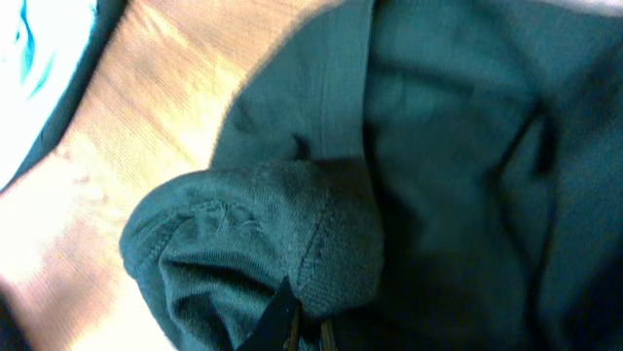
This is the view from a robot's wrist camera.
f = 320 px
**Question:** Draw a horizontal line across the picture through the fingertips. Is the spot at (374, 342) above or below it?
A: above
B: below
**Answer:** B

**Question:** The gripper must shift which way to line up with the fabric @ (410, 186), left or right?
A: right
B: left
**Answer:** A

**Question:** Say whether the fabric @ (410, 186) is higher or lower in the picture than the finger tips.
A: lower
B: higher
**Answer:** B

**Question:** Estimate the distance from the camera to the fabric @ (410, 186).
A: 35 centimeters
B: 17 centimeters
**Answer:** B

